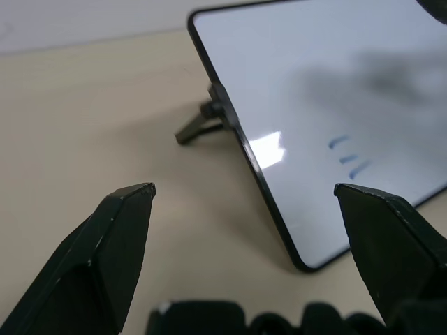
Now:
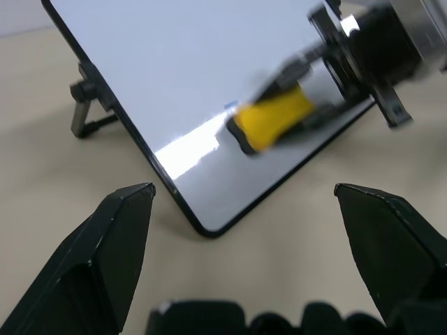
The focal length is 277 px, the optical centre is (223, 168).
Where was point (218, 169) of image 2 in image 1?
[322, 203]
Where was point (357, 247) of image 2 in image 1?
on the gripper
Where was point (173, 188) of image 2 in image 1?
[278, 215]
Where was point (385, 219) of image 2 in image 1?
on the gripper
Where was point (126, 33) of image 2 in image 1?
[252, 56]
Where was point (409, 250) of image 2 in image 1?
on the gripper
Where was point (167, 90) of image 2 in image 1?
[283, 116]
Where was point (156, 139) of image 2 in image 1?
[268, 164]
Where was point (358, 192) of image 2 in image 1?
on the gripper
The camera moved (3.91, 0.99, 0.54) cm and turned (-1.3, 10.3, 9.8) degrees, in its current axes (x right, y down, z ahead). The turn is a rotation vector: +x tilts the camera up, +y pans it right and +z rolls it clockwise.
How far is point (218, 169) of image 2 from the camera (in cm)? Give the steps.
Same point in image 1: (322, 203)
Lens distortion: small
Without the rotation = (322, 203) rotated by (1.3, -10.3, -9.8) degrees = (272, 183)
Parallax in x = 272 - 218 = 54 px
Pixels from centre = 272 - 223 = 49 px
Depth = (focal length × move right - pixels from centre × move ahead) / parallax = (277 × 3.91 - 49 × 0.54) / 54 = (1083.07 - 26.46) / 54 = 1056.61 / 54 = 19.6 cm
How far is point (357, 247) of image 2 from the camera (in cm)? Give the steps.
Same point in image 1: it moves with the camera, so can't triangulate
Estimated depth ≈ 8.9 cm
